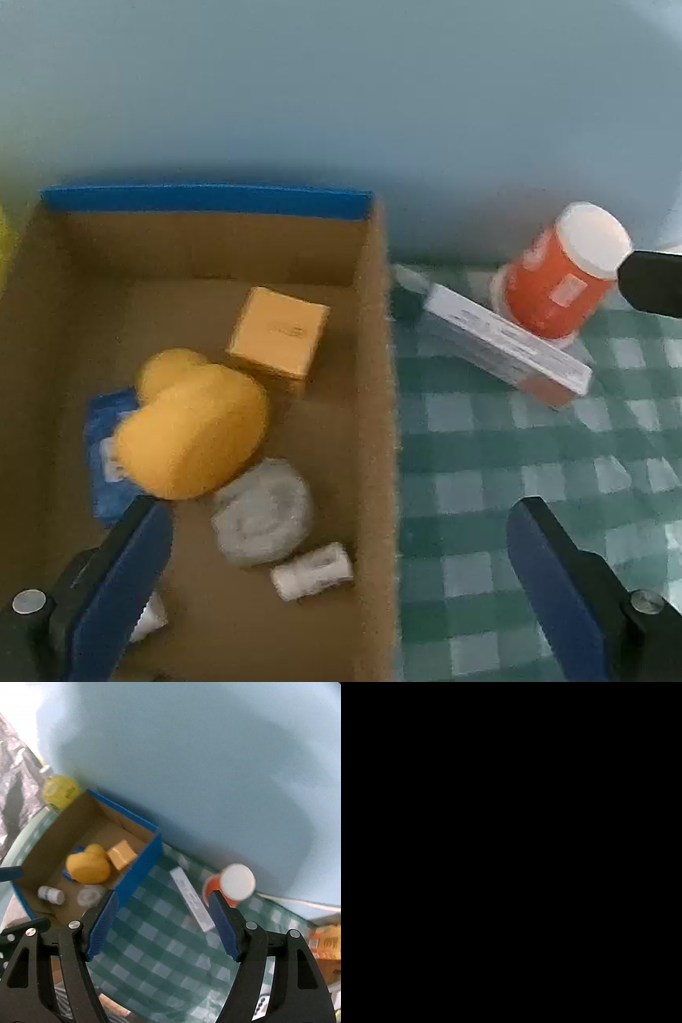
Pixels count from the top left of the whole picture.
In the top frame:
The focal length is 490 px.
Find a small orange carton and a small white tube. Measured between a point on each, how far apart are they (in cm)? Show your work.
Small orange carton: pixel (278, 333), depth ≈ 30.0 cm
Small white tube: pixel (313, 570), depth ≈ 27.1 cm
Difference in the image plane ≈ 14.2 cm
Depth difference = 30.0 - 27.1 = 2.9 cm
Straight-line distance = sqrt(difference in the image plane^2 + depth difference^2) = sqrt(14.2^2 + 2.9^2) = 14.5 cm
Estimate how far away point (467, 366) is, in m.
0.366
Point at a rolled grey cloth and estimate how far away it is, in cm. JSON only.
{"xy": [263, 516], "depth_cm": 25.7}
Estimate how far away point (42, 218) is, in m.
0.276
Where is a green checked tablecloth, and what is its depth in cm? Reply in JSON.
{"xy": [644, 460], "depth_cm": 34.7}
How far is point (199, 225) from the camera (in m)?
0.304
